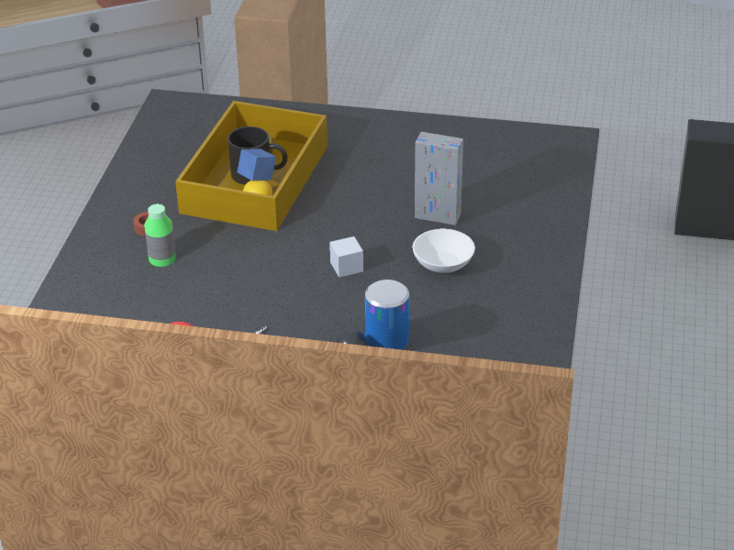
the can at pixel <387, 314> distance from viewpoint ... 2.55 metres
the block at pixel <346, 257> / the bowl at pixel <443, 250> distance ... 0.19 metres
3D dist the bottle at pixel <160, 236> to the surface at <251, 184> ... 0.24 metres
the can at pixel <387, 314> → the surface at <212, 146> length ... 0.67 metres
